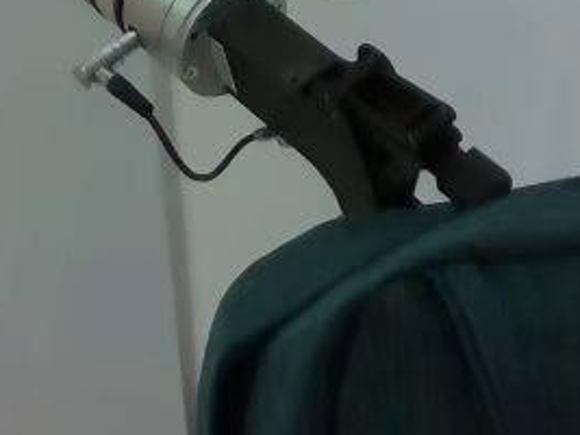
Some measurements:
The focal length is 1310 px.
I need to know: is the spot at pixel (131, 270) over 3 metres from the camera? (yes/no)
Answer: no
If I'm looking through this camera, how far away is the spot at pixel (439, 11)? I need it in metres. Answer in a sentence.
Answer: Measured from the camera, the spot at pixel (439, 11) is 0.92 metres away.
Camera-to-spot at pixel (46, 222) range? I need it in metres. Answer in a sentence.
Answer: The spot at pixel (46, 222) is at a depth of 1.42 metres.
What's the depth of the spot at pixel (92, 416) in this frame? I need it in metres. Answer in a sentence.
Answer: The spot at pixel (92, 416) appears at a camera distance of 1.45 metres.
